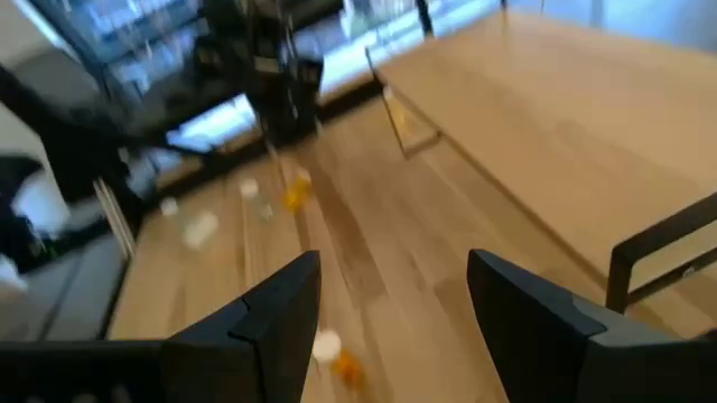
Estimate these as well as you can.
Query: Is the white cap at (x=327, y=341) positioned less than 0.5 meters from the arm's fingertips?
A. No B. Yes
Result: B. Yes
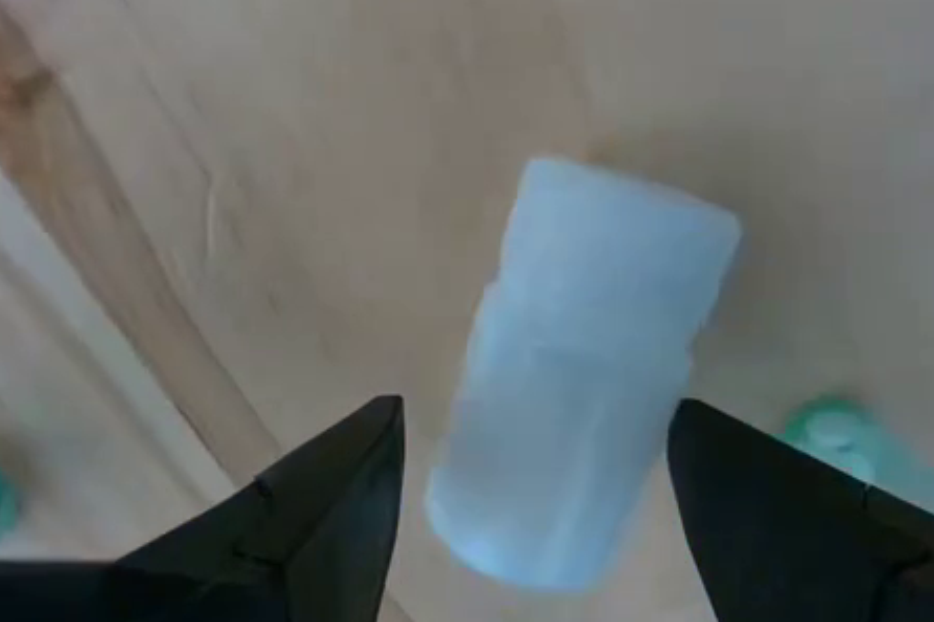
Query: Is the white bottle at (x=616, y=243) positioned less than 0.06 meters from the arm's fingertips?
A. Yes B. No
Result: A. Yes
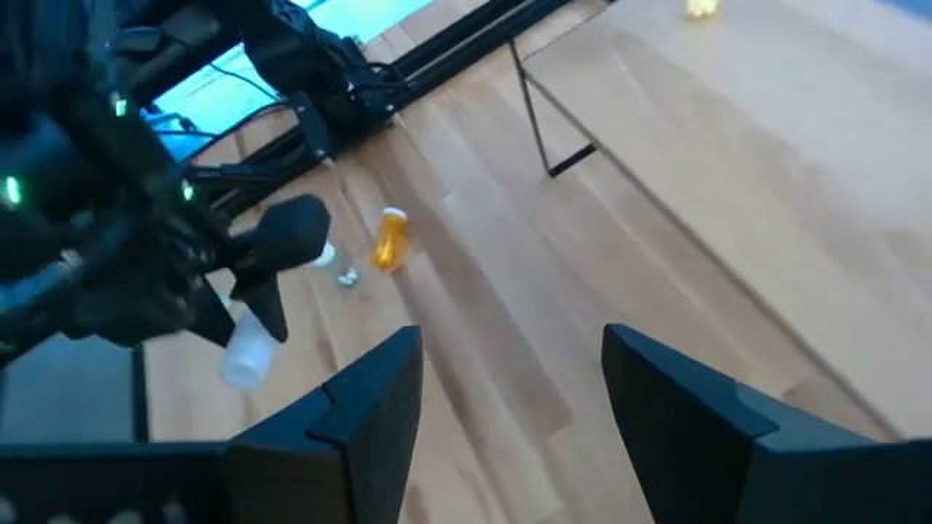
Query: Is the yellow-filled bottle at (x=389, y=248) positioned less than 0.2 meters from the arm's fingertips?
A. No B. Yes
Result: A. No
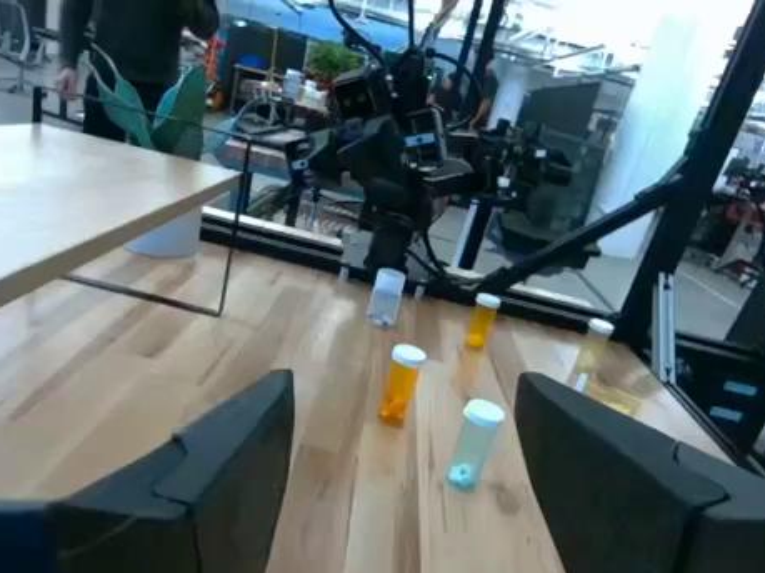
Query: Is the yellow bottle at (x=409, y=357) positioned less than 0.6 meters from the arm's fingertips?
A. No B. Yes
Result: B. Yes
